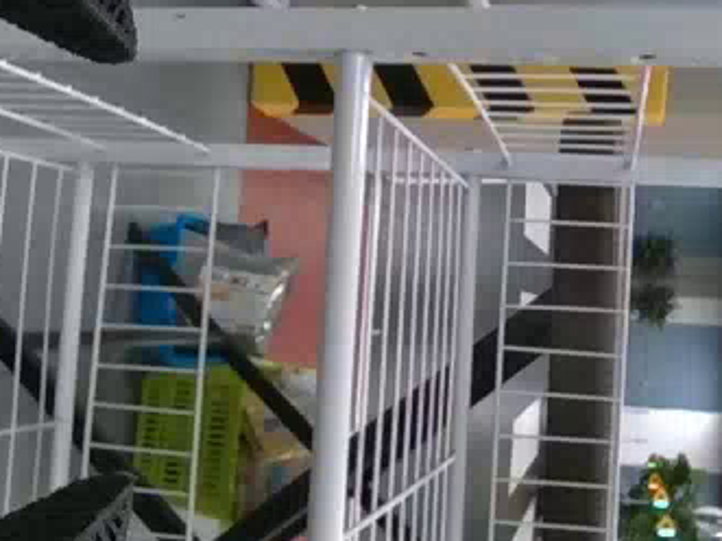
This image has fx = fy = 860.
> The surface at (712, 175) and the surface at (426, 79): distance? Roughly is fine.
Approx. 115 cm.
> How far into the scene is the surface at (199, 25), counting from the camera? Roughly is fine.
Approx. 31 cm.
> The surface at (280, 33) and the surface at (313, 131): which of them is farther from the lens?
The surface at (313, 131).
